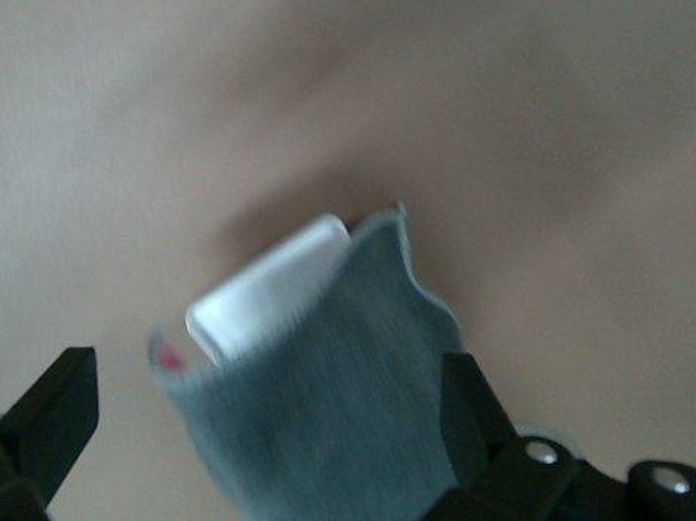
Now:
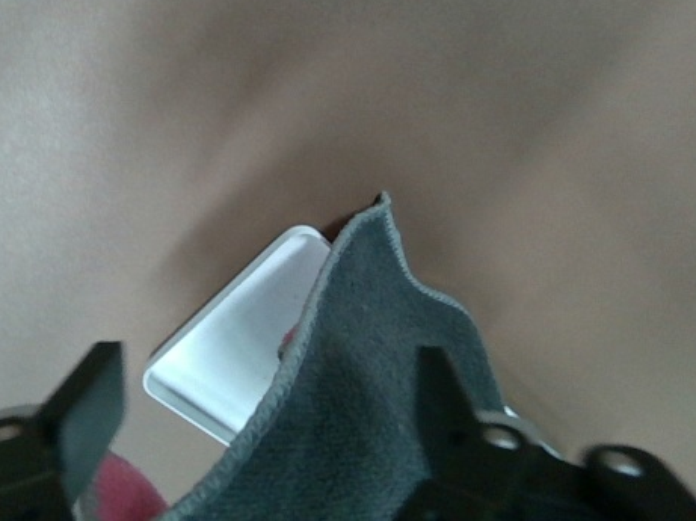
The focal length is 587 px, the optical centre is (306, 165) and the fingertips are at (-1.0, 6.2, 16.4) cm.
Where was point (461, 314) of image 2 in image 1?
[448, 316]
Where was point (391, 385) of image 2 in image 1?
[384, 339]
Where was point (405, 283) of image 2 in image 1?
[406, 280]
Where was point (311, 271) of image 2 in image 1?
[331, 253]
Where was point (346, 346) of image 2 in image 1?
[353, 304]
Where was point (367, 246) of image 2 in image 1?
[380, 242]
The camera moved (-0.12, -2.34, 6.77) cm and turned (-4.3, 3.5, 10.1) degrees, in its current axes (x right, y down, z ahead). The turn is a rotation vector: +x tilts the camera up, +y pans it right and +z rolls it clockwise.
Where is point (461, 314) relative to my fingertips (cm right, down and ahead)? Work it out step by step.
In image 1: (448, 316)
Lens distortion: small
Corrected for the turn = (448, 316) rotated by (4.3, -3.5, -10.1) degrees = (429, 245)
Shift in y = 245 - 314 = -69 px
Pixels from centre = 245 - 165 = 80 px
Depth = (focal length * move down - pixels from centre * move ahead) / shift = (587 * (-2.34) - 80 * 6.77) / (-69) = (-1373.58 - 541.6) / (-69) = -1915.18 / (-69) = 27.8 cm
Right of the camera = (x - centre x) * depth / focal length = (461 - 306) * 27.8 / 587 = 7.3 cm
Down from the camera = (y - centre y) * depth / focal length = (314 - 165) * 27.8 / 587 = 7.1 cm
From the fingertips = (right, down, depth) - fingertips = (7.3, 7.1, 27.8) - (-1.0, 6.2, 16.4) = (8.3, 0.9, 11.4) cm
If I closed now, would that point be between the fingertips? no
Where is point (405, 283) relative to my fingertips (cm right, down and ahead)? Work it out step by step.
In image 1: (406, 280)
Lens distortion: small
Corrected for the turn = (406, 280) rotated by (4.3, -3.5, -10.1) degrees = (383, 218)
Shift in y = 218 - 283 = -65 px
Pixels from centre = 218 - 165 = 53 px
Depth = (focal length * move down - pixels from centre * move ahead) / shift = (587 * (-2.34) - 53 * 6.77) / (-65) = (-1373.58 - 358.81) / (-65) = -1732.39 / (-65) = 26.7 cm
Right of the camera = (x - centre x) * depth / focal length = (405 - 306) * 26.7 / 587 = 4.5 cm
Down from the camera = (y - centre y) * depth / focal length = (283 - 165) * 26.7 / 587 = 5.4 cm
From the fingertips = (right, down, depth) - fingertips = (4.5, 5.4, 26.7) - (-1.0, 6.2, 16.4) = (5.5, -0.8, 10.3) cm
If I closed now, would that point be between the fingertips? no
